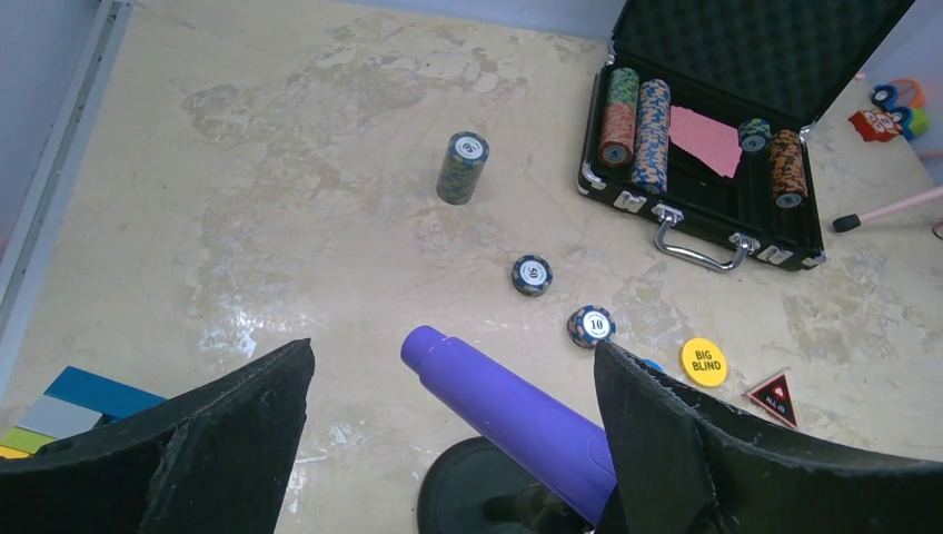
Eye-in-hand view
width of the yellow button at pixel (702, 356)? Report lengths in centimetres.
About 5 cm.
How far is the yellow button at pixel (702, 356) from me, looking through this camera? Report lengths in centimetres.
About 48 cm.
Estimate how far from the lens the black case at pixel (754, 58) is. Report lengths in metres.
About 0.60 m.
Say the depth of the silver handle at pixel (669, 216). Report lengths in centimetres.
About 52 cm.
